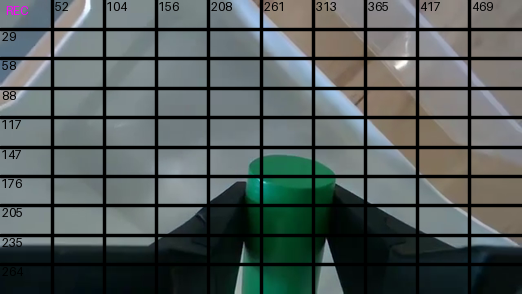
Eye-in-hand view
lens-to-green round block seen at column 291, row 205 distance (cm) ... 8.1
